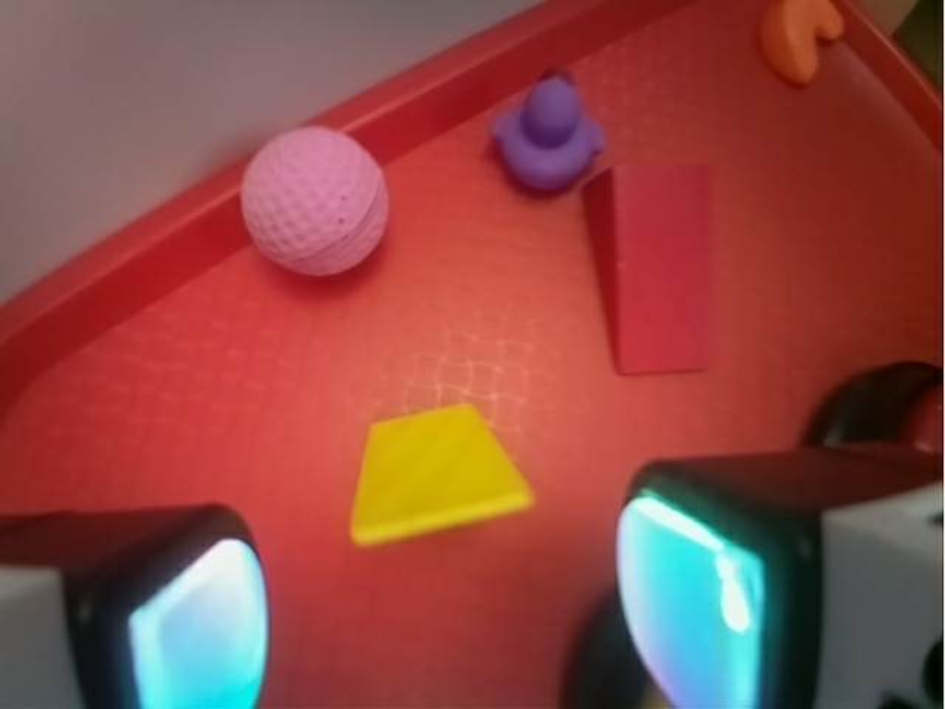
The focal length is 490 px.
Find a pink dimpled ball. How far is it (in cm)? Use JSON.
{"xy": [315, 201], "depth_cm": 11.5}
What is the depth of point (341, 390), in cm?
14.1
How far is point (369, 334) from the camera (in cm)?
14.5
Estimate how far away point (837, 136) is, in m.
0.175
